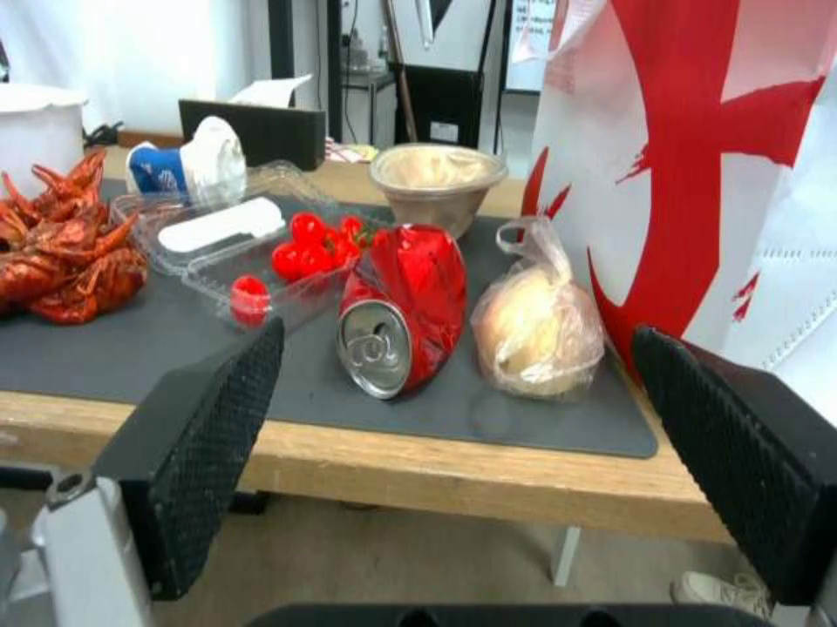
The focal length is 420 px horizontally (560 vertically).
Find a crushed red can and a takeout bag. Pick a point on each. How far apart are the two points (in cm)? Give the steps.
Crushed red can: pixel (379, 347), depth ≈ 26.4 cm
Takeout bag: pixel (684, 175), depth ≈ 25.3 cm
Gap across the image ≈ 20.1 cm
Depth gap = 26.4 − 25.3 = 1.1 cm
Distance = √(gap across the image² + depth gap²) = √(20.1² + 1.1²) = 20.1 cm
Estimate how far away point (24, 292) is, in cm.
29.6
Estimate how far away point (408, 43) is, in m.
2.554
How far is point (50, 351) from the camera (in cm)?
28.8
